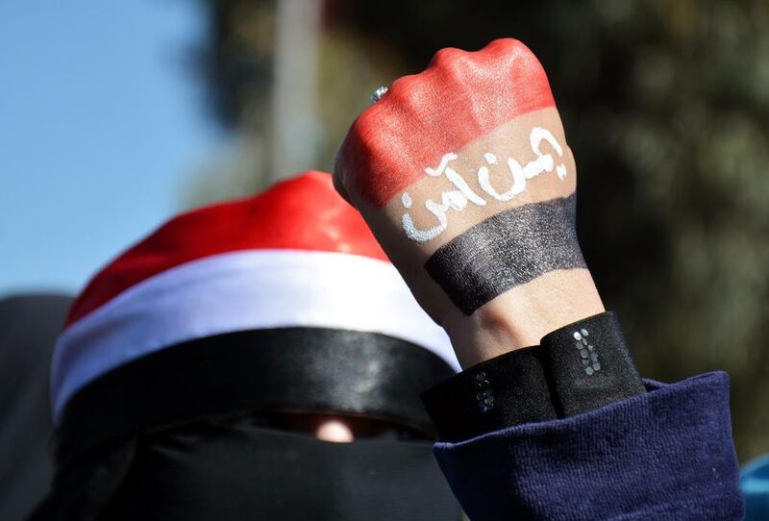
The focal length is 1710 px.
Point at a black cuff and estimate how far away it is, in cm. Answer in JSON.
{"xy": [537, 381], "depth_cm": 63.8}
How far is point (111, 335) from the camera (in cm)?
91.4
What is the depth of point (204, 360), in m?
0.88
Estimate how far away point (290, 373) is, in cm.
86.7
